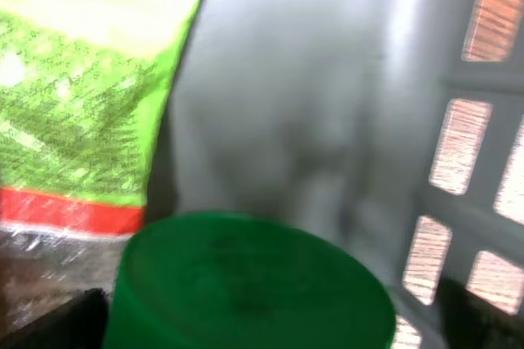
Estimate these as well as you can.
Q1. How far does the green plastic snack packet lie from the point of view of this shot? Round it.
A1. approx. 8cm

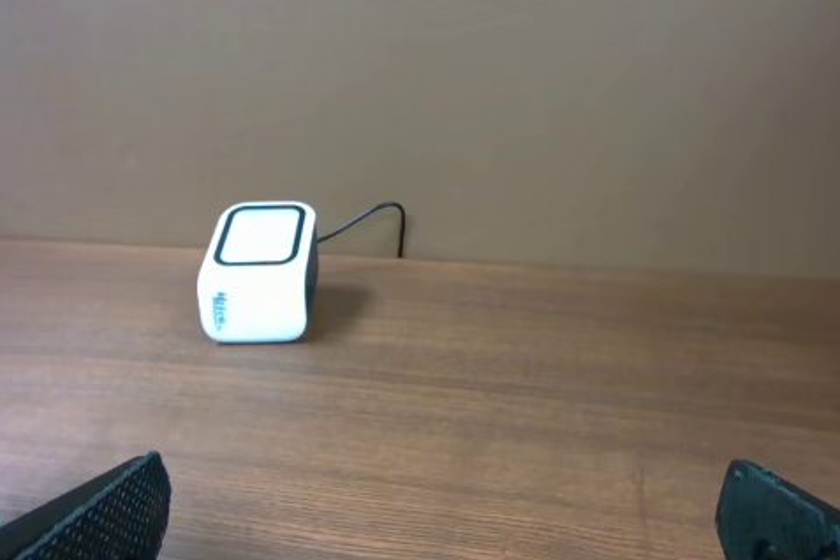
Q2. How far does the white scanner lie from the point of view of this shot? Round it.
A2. approx. 47cm

